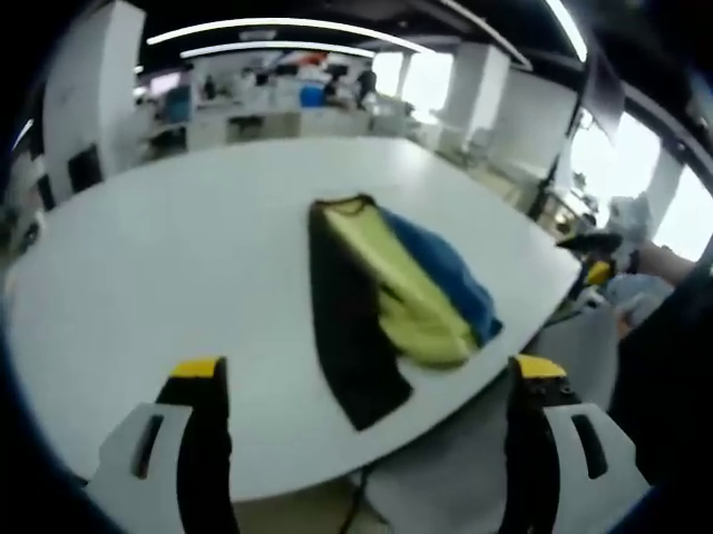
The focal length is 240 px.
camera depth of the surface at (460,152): 346.0 cm
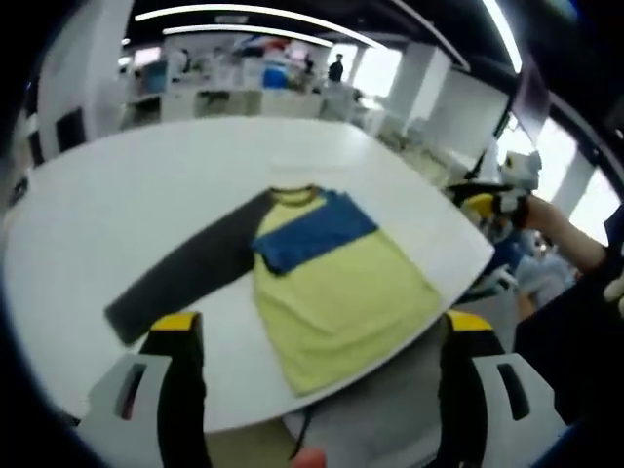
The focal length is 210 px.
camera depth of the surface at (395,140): 360.1 cm
